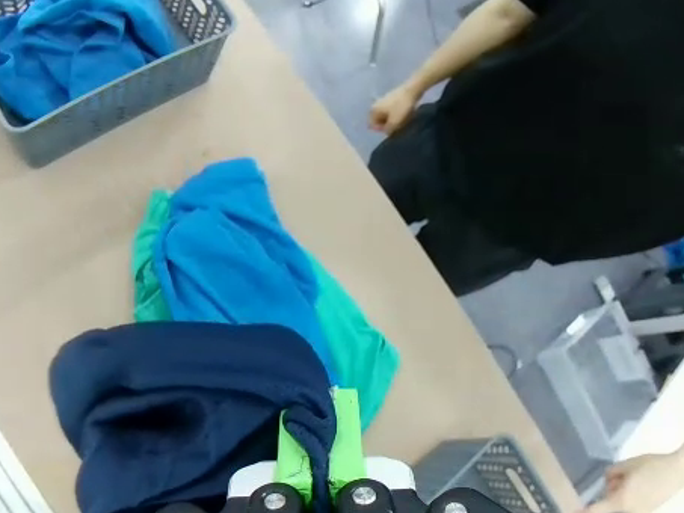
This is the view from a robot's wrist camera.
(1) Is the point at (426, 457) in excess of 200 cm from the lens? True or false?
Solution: false
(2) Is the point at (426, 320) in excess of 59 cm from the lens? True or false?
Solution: true
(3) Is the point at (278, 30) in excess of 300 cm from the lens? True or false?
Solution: false
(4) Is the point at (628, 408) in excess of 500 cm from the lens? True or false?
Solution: false
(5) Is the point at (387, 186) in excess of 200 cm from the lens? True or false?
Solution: false
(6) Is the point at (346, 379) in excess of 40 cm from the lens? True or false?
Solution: true
